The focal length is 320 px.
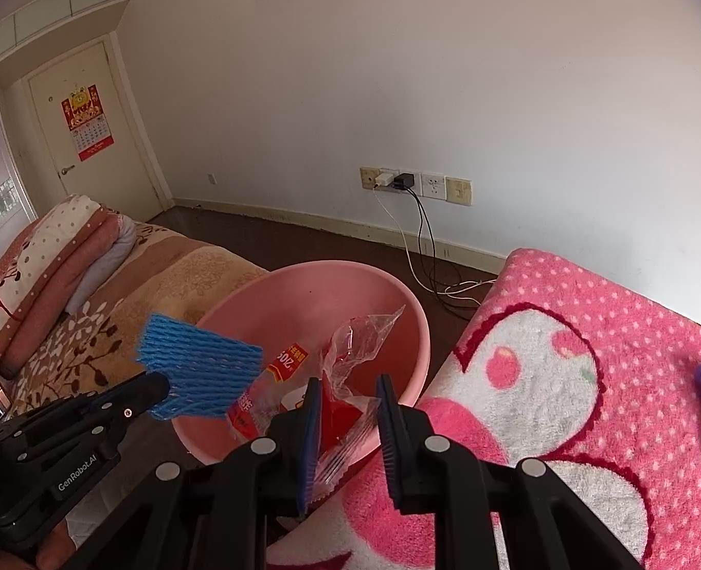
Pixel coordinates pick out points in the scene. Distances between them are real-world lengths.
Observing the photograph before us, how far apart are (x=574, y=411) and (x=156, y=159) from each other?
318.4cm

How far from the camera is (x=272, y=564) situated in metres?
0.127

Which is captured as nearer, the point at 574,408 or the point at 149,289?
the point at 574,408

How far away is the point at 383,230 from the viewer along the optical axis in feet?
4.105

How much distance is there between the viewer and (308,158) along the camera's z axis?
1.280 metres

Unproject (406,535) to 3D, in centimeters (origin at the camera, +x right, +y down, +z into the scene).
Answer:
(3.2, 14.2, 13.7)

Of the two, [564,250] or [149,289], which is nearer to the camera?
[149,289]

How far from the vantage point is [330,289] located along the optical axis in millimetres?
331

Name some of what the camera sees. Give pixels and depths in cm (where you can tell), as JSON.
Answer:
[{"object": "pink dotted bed", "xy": [585, 328], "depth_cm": 21.2}, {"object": "clear red snack wrapper", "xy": [333, 370]}]

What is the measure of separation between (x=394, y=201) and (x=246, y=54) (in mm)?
958

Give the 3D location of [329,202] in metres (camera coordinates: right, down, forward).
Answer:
(-0.090, -0.362, 1.366)

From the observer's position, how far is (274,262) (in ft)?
4.654

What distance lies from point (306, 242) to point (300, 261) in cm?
15.3

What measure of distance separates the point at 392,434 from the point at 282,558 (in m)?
0.135

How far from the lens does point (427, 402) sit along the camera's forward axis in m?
0.194

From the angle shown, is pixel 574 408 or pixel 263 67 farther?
pixel 263 67

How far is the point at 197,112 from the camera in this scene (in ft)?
5.187

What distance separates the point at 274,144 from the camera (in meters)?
1.349
